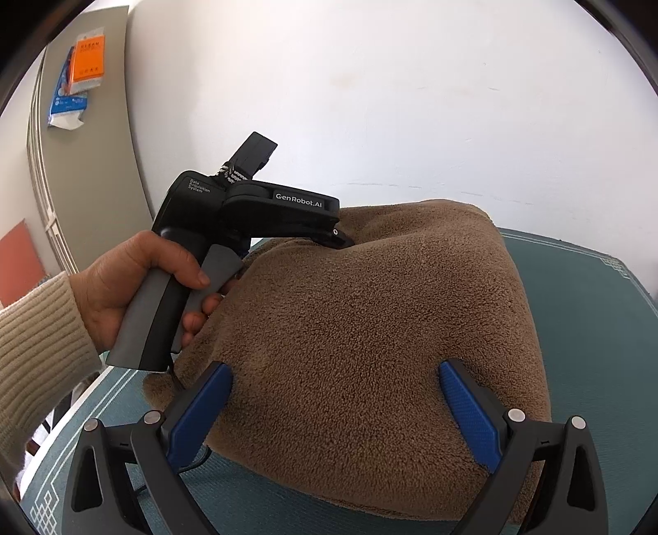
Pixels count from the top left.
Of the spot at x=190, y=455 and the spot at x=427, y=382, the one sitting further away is the spot at x=427, y=382.
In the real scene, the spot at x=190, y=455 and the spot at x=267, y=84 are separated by 667 mm, point to point.
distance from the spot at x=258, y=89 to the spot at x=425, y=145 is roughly 416 mm
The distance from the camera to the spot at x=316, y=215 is 174 mm.
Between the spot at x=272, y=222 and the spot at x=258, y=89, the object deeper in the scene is the spot at x=258, y=89.
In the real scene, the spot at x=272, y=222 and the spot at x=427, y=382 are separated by 140 mm, point to point.
